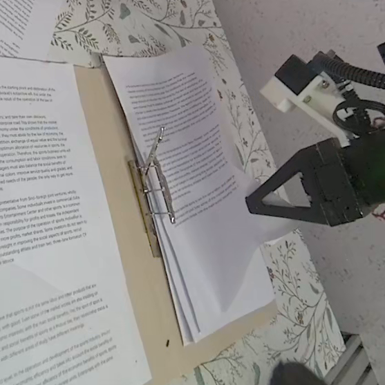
Which of pixel x=45, y=277 or the tan folder near x=153, y=296 is the shorter distance from the camera?
Answer:
Going with pixel x=45, y=277.
Depth order question: does pixel x=82, y=282 come after pixel x=184, y=315 going away from the camera?
Answer:
No
Determine whether pixel x=182, y=284 is positioned at a distance of less than 20 cm from the camera.
Answer:
No
Taking depth into account, what's the distance between the tan folder near x=153, y=296 and pixel x=82, y=282?
Answer:
About 9.4 cm, straight-line.
Pixel x=180, y=272 is how far from the camera?
Answer:
53.6 cm.
